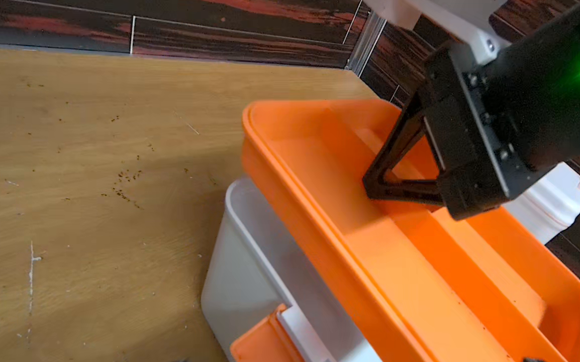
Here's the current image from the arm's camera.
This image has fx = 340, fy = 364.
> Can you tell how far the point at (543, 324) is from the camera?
192 mm
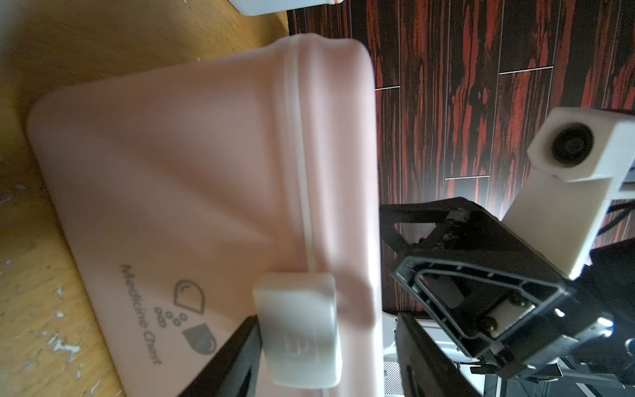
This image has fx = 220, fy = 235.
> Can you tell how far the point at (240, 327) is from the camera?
78 mm
